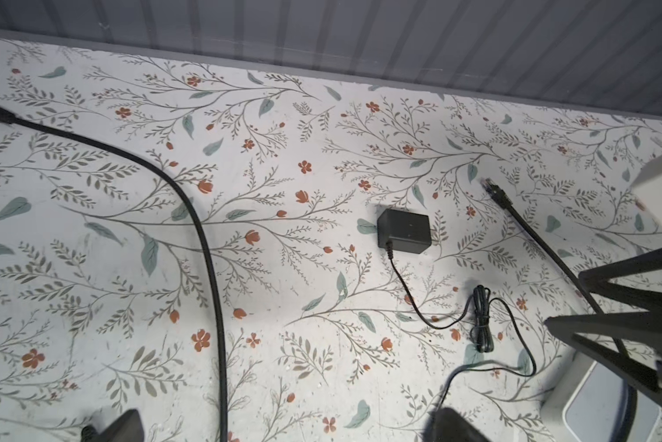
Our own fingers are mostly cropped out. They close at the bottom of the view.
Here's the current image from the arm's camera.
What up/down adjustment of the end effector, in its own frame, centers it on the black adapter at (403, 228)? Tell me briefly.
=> It's 2.7 cm down.
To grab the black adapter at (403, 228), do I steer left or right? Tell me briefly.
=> Right, I think.
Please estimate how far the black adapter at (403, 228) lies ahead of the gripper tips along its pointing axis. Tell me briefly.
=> Estimated 22.7 cm.
